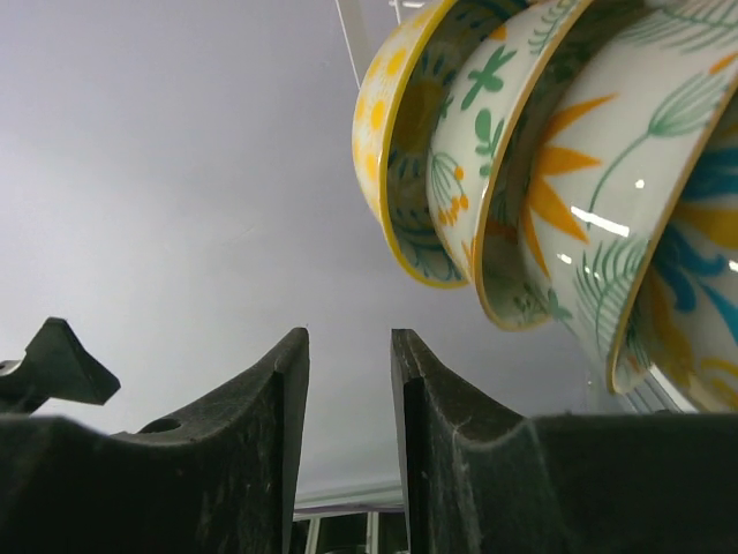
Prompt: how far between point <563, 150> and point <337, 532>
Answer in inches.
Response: 27.4 inches

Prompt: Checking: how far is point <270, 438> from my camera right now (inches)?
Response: 3.4 inches

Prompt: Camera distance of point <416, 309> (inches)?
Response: 23.3 inches

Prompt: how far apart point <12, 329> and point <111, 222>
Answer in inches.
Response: 10.2 inches

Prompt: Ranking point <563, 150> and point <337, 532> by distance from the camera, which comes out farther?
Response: Point <337, 532>

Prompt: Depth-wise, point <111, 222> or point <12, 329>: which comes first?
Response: Point <111, 222>

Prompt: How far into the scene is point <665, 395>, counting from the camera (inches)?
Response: 16.8 inches

